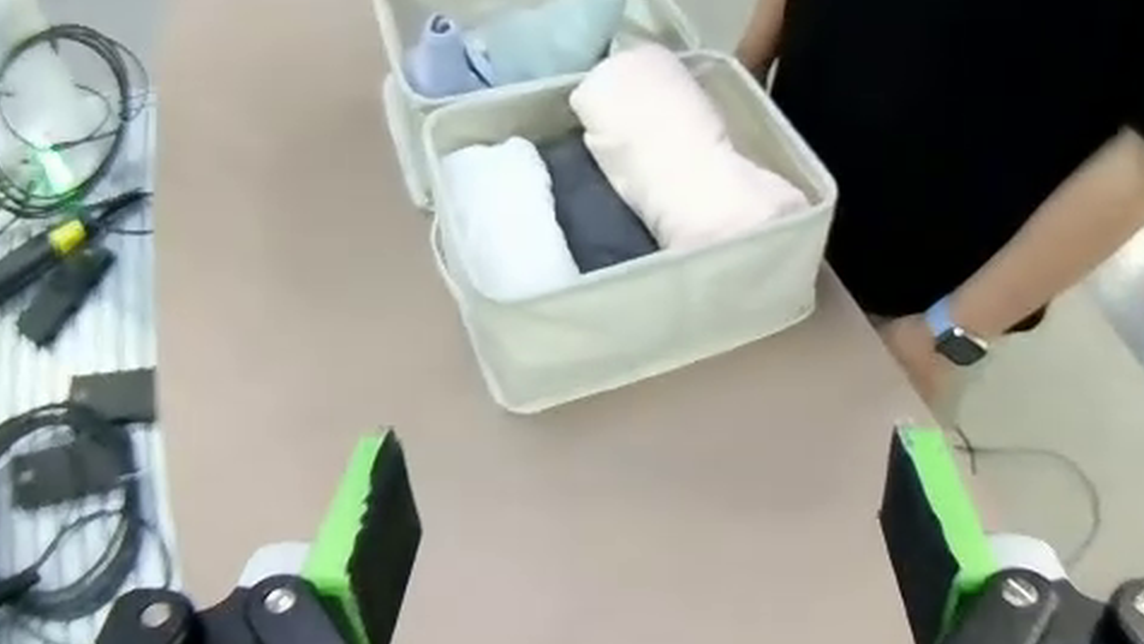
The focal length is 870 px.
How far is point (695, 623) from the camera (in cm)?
55.1
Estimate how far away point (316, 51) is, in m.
0.958
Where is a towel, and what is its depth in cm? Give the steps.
Location: (659, 142)
Edges: (628, 203), (720, 118)
Size in the image = √((720 − 628)² + (203 − 118)²) = 125 px
Real size ≈ 9.9 cm
Depth = focal length × real size ÷ size in the image = 870 × 9.9 ÷ 125 = 68.9 cm
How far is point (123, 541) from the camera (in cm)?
67.3
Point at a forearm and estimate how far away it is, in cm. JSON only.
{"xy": [1123, 186], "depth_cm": 58.2}
